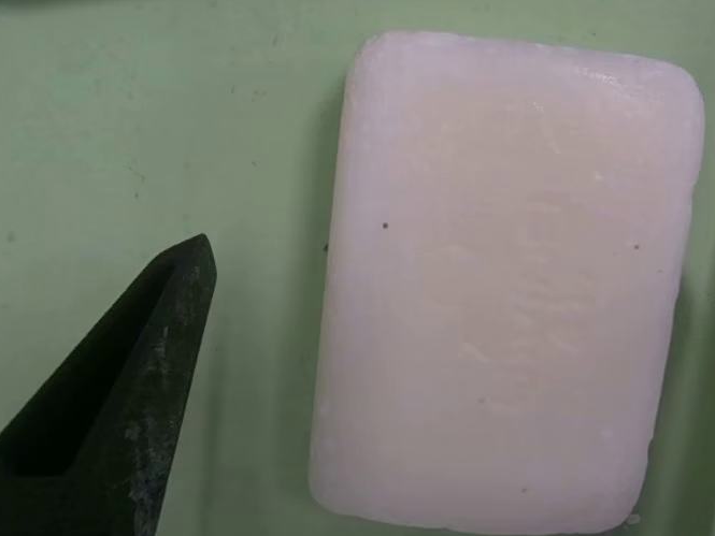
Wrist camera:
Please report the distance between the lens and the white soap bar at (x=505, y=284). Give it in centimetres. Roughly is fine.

11 centimetres

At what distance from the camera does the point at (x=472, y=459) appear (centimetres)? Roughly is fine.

12 centimetres

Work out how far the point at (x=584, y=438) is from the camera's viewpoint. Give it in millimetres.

116 millimetres

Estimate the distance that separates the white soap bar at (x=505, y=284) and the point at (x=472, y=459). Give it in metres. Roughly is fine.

0.03 metres

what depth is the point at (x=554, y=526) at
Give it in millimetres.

120 millimetres

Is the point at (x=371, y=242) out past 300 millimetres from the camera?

No

